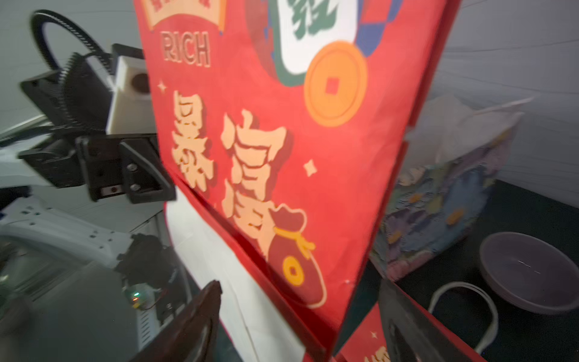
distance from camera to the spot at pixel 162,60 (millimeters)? 140 mm
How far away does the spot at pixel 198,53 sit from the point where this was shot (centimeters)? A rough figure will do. 11 cm
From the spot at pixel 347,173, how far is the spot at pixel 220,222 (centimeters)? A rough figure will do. 10 cm
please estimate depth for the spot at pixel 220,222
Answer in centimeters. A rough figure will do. 13 cm
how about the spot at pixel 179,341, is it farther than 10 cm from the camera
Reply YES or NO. NO
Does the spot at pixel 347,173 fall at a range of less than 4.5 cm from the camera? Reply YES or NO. NO
